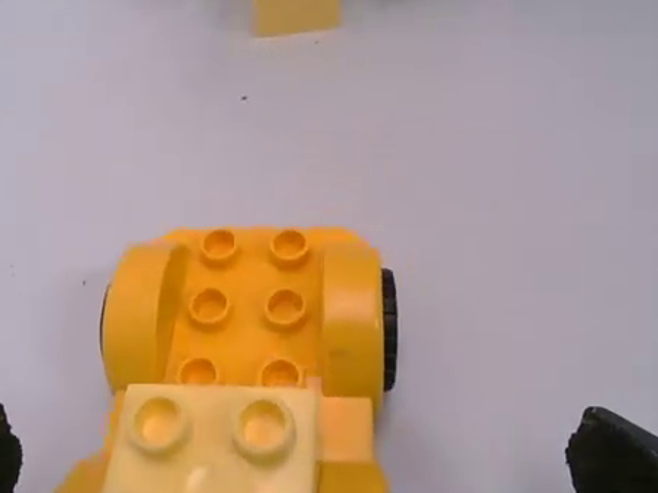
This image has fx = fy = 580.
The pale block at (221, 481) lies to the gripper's left.
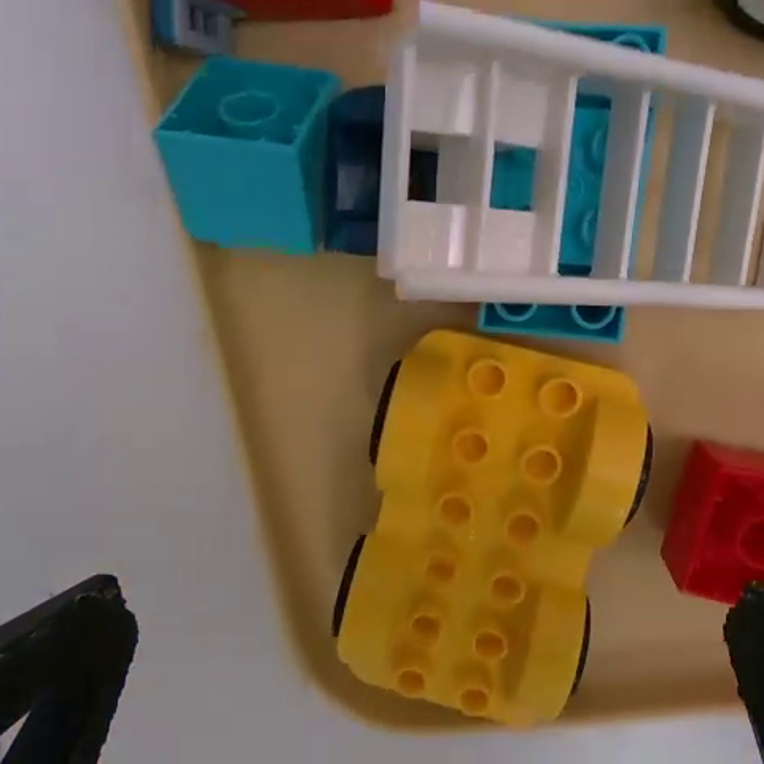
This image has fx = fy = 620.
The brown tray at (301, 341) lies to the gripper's left.
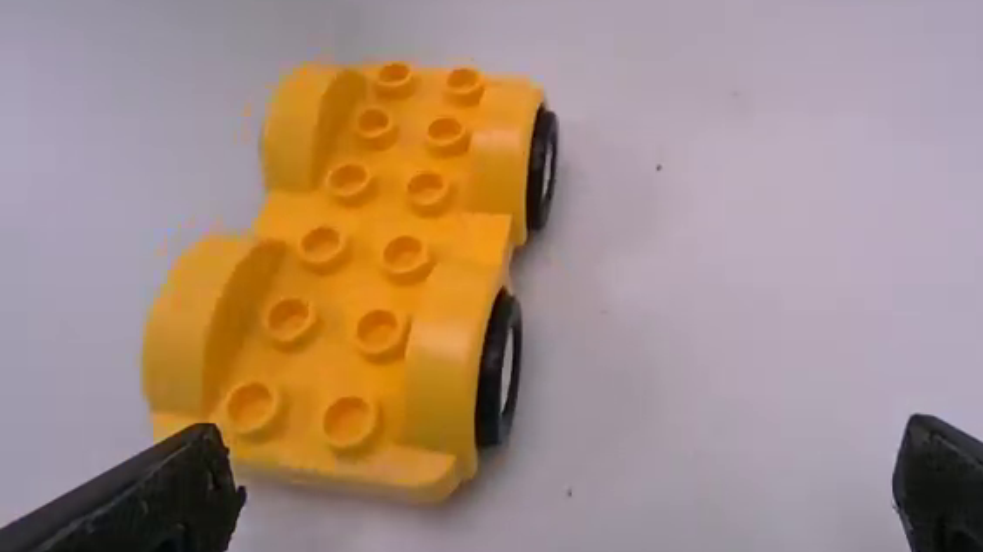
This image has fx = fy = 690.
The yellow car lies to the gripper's left.
